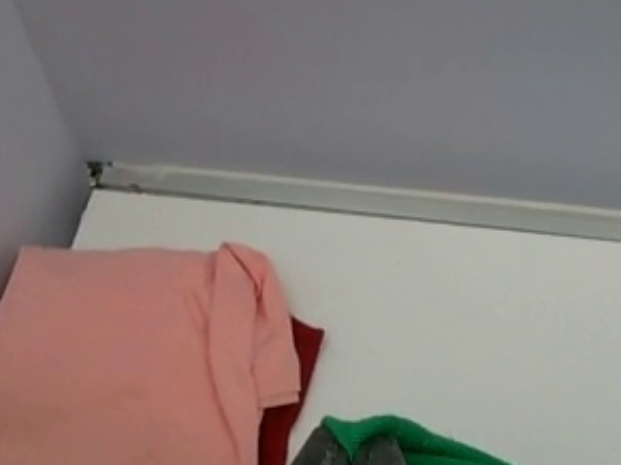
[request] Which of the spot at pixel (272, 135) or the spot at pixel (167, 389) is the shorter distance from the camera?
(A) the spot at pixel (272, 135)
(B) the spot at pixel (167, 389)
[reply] B
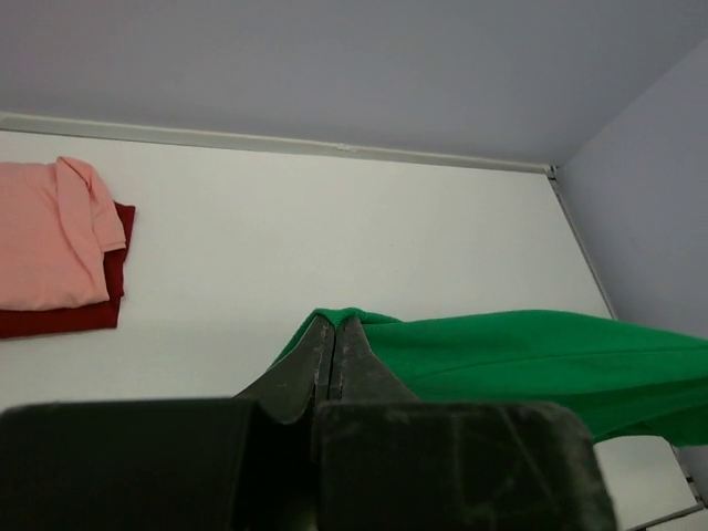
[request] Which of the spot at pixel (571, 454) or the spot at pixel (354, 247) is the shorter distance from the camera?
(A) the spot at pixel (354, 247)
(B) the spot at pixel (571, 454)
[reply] B
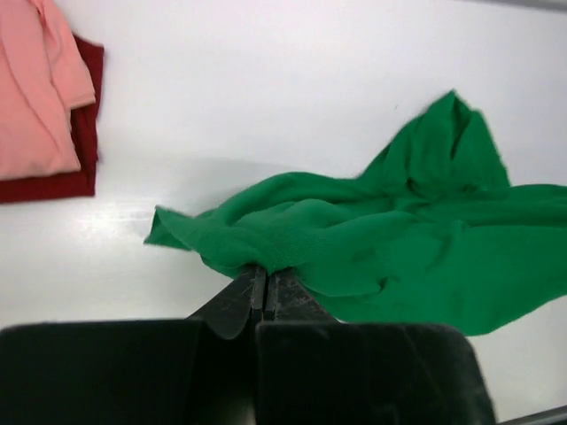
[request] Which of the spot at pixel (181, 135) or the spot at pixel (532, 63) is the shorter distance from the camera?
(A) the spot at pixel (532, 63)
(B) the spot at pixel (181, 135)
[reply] B
